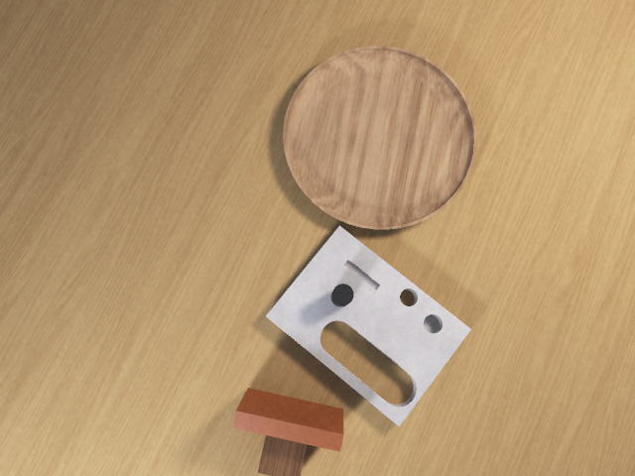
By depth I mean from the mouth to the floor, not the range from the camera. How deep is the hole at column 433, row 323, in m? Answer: about 0.017 m
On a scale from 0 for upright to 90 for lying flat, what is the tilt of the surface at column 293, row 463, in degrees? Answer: about 90°
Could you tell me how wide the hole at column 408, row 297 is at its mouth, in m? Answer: about 0.022 m
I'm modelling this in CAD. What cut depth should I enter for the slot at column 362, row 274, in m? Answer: about 0.005 m
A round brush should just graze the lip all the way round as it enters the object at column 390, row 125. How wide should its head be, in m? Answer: about 0.243 m
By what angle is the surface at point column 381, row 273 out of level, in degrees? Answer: about 0°
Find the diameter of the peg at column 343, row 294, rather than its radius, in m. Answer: about 0.024 m
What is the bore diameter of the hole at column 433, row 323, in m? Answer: about 0.023 m
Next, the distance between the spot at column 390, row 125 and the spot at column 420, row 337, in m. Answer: about 0.278 m
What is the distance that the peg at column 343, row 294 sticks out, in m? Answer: about 0.044 m
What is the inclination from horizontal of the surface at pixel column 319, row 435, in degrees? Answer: about 13°
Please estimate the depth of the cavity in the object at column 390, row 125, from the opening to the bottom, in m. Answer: about 0.016 m
